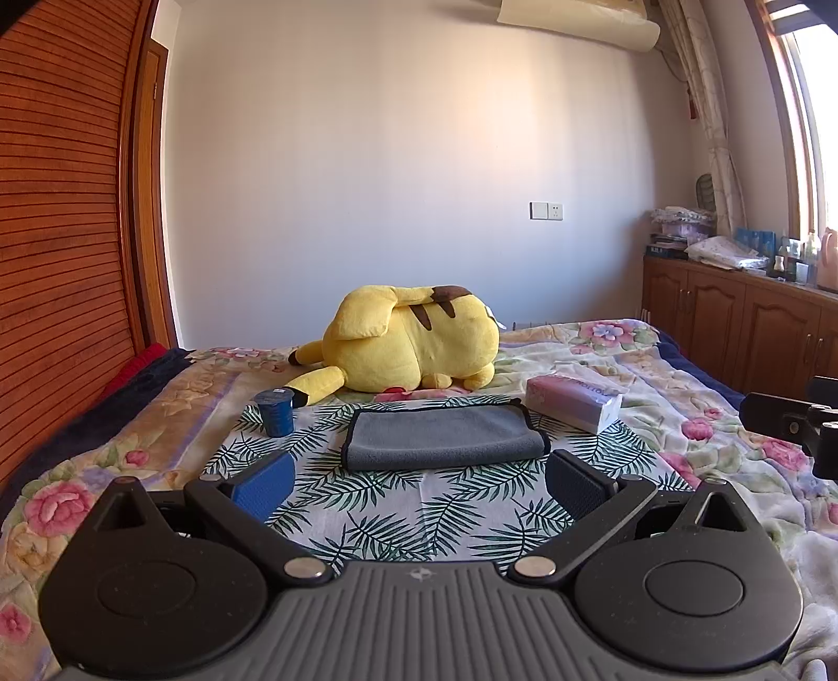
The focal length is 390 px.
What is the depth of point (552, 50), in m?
1.45
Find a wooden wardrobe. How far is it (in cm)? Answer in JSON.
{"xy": [94, 294], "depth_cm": 63.6}
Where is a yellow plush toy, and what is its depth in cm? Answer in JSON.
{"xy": [388, 337], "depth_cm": 80.3}
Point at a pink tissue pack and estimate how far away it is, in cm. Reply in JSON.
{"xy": [583, 405], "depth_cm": 59.4}
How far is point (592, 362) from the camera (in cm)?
94.6
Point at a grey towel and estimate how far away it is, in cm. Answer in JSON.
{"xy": [475, 434], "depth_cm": 59.4}
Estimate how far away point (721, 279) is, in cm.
123.7
